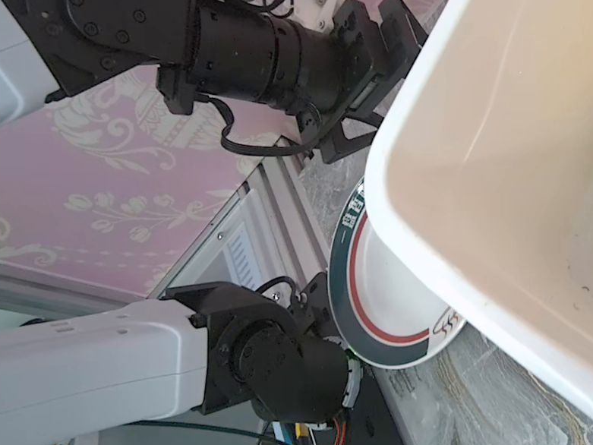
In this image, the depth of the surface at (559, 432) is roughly 303 millimetres.
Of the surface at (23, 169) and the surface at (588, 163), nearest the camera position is the surface at (588, 163).
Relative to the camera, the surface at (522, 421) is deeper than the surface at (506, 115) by 61 millimetres.
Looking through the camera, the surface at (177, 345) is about 361 millimetres away.
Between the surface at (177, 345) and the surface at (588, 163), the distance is 291 millimetres.
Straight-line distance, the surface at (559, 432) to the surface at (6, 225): 594 millimetres.
